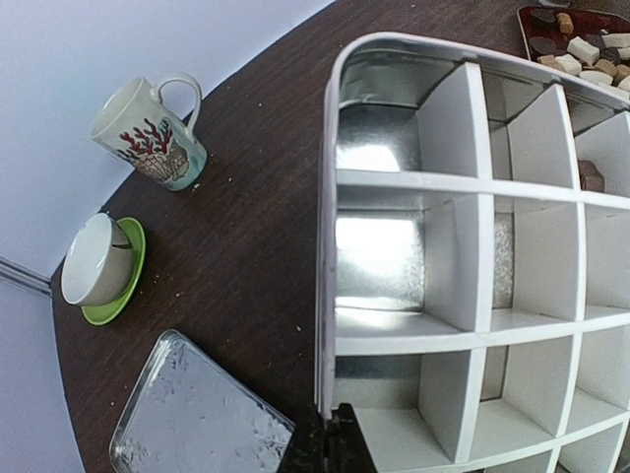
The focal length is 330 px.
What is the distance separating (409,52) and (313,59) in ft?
1.27

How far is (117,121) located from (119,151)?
0.04m

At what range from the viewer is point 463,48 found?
0.08 meters

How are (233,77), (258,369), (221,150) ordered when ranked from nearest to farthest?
1. (258,369)
2. (221,150)
3. (233,77)

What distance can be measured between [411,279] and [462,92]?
8.1cm

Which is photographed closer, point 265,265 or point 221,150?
point 265,265

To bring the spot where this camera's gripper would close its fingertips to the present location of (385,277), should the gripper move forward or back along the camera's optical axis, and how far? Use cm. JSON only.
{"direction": "forward", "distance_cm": 5.1}

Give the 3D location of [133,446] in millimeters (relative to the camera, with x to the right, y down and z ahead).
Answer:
(-204, 215, 272)

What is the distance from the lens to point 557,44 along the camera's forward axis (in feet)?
0.90

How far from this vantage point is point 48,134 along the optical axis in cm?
38.3

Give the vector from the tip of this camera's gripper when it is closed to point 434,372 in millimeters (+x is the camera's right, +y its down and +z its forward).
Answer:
(42, -4, 24)

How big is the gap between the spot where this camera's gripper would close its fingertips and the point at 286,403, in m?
0.17

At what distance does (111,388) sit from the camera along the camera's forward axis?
12.50 inches

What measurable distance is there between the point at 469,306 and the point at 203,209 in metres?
0.34

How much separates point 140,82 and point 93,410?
405 mm

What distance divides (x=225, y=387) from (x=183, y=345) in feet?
0.22

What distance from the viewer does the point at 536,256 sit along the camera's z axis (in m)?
0.12

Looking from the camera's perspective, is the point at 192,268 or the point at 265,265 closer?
the point at 265,265

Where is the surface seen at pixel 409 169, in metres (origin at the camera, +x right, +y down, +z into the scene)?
(0.038, -0.034, 0.140)

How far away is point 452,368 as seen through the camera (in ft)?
0.33

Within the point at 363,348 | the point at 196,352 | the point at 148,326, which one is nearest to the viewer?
the point at 363,348

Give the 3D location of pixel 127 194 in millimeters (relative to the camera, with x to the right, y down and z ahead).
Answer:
(-314, -83, 464)

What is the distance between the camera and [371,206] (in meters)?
0.14

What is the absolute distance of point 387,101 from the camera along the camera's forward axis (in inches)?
5.09

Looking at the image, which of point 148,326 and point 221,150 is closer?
point 148,326

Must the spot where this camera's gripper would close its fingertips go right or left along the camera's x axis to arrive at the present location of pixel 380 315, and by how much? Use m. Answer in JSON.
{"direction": "right", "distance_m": 0.022}

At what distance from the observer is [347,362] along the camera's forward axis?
0.14 m
